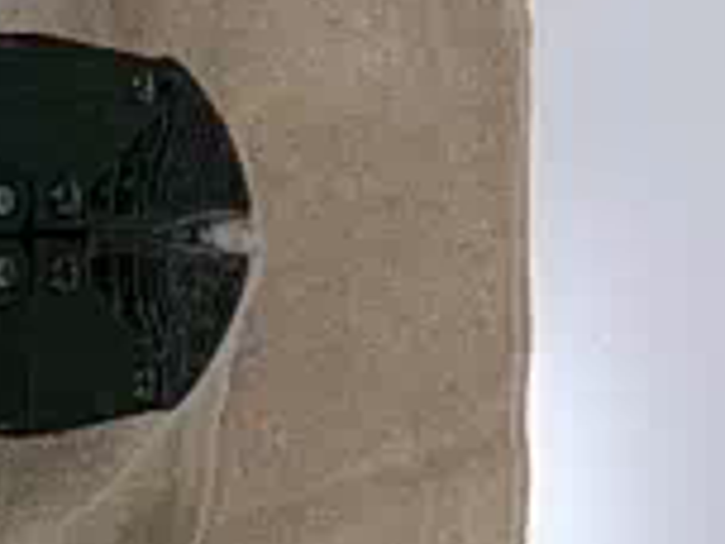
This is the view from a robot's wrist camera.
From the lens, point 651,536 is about 50.8 centimeters away.
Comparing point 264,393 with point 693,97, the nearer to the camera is point 264,393.
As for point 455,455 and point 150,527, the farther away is point 455,455.
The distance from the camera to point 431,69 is 37.1 centimeters.
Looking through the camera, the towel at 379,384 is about 39.1 centimeters away.
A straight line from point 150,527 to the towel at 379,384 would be 9.0 centimeters long.
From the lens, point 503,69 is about 38.5 centimeters away.
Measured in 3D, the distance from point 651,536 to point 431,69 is 27.6 centimeters.
